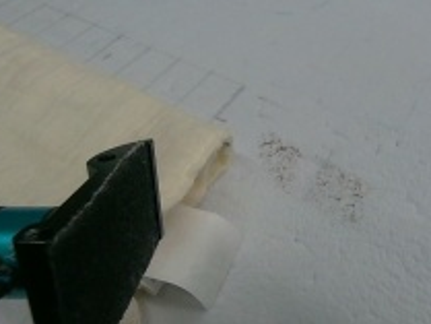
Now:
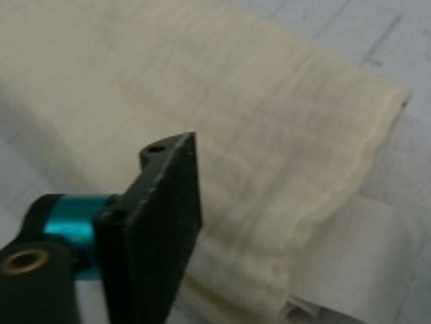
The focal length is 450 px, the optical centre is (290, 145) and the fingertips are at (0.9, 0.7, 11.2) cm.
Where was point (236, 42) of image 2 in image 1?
[108, 104]
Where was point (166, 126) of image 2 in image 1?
[48, 162]
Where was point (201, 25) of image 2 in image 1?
[83, 92]
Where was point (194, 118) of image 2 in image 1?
[71, 155]
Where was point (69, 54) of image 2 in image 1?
out of view
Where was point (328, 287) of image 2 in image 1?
[165, 271]
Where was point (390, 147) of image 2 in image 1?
[226, 178]
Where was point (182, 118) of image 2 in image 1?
[61, 155]
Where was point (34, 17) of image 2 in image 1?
out of view
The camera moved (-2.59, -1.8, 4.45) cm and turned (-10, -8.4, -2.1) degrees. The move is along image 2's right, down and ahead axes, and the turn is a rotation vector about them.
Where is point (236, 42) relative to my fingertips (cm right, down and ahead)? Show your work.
Match in image 1: (108, 104)
Lens distortion: small
Without the rotation = (108, 104) rotated by (10, 8.4, 2.1) degrees = (180, 21)
Shift in x = 180 - 236 = -56 px
Pixels from centre = 180 - 290 = -110 px
Depth = (focal length * move right - pixels from centre * move ahead) / shift = (450 * (-2.59) - (-110) * 4.45) / (-56) = (-1165.5 - (-489.5)) / (-56) = -676 / (-56) = 12.1 cm
Right of the camera = (x - centre x) * depth / focal length = (236 - 290) * 12.1 / 450 = -1.5 cm
Down from the camera = (y - centre y) * depth / focal length = (42 - 145) * 12.1 / 450 = -2.8 cm
Offset = (right, down, depth) - fingertips = (-1.5, -2.8, 12.1) - (0.9, 0.7, 11.2) = (-2.4, -3.5, 0.9) cm
Between the fingers? no
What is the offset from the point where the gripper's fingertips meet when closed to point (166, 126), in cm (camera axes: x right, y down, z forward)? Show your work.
Match in image 1: (48, 162)
Lens distortion: small
Without the rotation = (48, 162) rotated by (10, 8.4, 2.1) degrees = (127, 77)
Shift in y = 77 - 126 = -49 px
Pixels from centre = 77 - 145 = -68 px
Depth = (focal length * move down - pixels from centre * move ahead) / shift = (450 * (-1.8) - (-68) * 4.45) / (-49) = (-810 - (-302.6)) / (-49) = -507.4 / (-49) = 10.4 cm
Right of the camera = (x - centre x) * depth / focal length = (166 - 290) * 10.4 / 450 = -2.9 cm
Down from the camera = (y - centre y) * depth / focal length = (126 - 145) * 10.4 / 450 = -0.4 cm
Offset = (right, down, depth) - fingertips = (-2.9, -0.4, 10.4) - (0.9, 0.7, 11.2) = (-3.8, -1.1, -0.8) cm
Between the fingers? maybe
